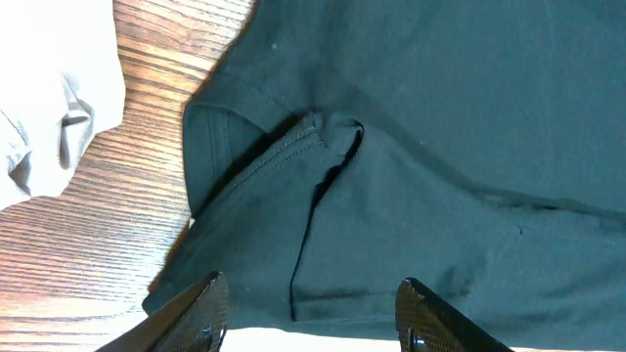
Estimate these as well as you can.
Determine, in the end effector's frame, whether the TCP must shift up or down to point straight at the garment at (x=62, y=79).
up
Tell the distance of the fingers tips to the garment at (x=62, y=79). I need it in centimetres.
13.6
